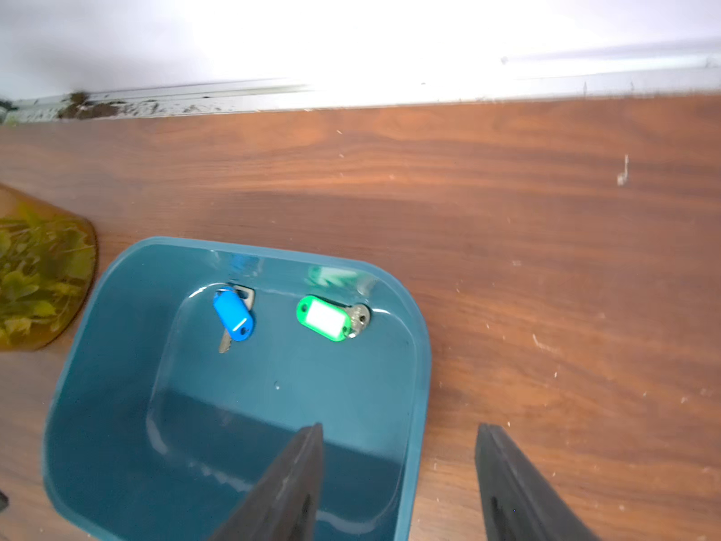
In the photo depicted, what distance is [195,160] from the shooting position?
35.1 centimetres

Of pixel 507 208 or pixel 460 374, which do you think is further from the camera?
pixel 507 208

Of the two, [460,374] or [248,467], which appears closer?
[460,374]

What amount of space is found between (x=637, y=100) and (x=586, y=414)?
21.9 centimetres

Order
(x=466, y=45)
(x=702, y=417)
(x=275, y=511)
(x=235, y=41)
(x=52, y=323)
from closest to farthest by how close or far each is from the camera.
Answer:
(x=275, y=511), (x=702, y=417), (x=466, y=45), (x=235, y=41), (x=52, y=323)

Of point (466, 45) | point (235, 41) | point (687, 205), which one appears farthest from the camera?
point (235, 41)

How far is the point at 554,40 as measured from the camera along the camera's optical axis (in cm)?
21.4

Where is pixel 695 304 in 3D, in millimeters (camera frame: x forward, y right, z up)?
(169, 205, -19)

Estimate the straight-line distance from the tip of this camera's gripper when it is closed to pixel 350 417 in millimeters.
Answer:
130

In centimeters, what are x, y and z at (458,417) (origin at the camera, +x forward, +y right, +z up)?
(19.4, 6.5, -9.0)

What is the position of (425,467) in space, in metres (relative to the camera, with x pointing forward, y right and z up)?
(0.193, 0.043, -0.118)

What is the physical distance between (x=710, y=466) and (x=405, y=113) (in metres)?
0.306

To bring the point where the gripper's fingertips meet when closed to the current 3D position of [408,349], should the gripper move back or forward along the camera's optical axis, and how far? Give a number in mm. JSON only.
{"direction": "forward", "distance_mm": 118}

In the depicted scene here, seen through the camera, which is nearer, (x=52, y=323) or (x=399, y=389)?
(x=399, y=389)

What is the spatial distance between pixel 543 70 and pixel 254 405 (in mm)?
340

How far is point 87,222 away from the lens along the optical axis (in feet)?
1.183

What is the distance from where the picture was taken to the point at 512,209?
22.2cm

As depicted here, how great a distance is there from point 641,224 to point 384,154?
7.83 inches

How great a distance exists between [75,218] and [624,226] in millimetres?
510

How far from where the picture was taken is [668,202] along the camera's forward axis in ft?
0.620

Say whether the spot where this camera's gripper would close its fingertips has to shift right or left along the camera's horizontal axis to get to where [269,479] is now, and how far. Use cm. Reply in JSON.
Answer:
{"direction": "left", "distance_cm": 2.8}

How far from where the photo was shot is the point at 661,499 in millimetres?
152

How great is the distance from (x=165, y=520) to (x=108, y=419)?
83mm

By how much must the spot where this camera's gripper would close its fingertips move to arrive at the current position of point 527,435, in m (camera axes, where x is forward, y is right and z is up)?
(0.085, 0.095, -0.044)

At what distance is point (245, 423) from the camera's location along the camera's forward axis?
24.1 centimetres

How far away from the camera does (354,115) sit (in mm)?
298

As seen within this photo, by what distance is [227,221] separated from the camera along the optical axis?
31.1 cm
